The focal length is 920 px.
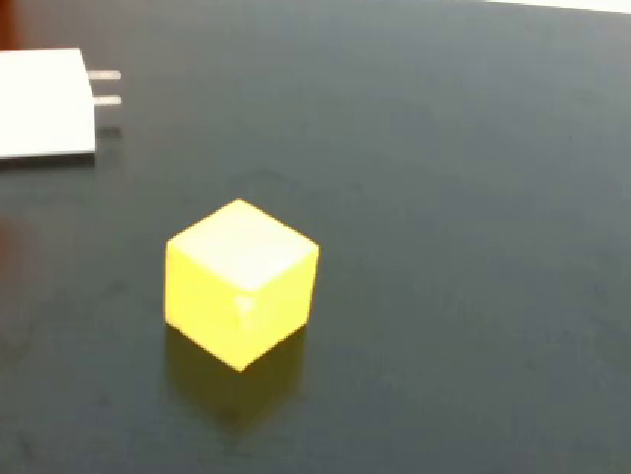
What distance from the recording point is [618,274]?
0.377 meters

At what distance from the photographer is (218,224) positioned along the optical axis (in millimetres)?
307

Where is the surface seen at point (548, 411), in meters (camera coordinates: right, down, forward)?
(0.078, 0.059, 0.310)

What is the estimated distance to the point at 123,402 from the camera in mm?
288

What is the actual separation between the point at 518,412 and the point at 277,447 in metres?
0.084

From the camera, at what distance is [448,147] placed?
441 mm

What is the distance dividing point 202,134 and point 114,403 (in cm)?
17.0

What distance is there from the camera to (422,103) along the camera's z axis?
1.550ft

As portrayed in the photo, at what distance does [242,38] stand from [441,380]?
0.855 feet

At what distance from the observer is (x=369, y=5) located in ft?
1.842

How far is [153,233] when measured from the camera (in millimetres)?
359

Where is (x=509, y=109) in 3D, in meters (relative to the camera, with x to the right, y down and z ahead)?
(0.098, -0.064, 0.479)

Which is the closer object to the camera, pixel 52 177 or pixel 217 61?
pixel 52 177

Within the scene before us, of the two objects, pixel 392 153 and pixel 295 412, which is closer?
pixel 295 412

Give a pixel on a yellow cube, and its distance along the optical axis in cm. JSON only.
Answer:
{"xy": [241, 283], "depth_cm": 28.7}

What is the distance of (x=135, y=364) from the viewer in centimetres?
30.1

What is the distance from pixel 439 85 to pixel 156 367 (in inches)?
10.01

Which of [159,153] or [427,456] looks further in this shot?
[159,153]
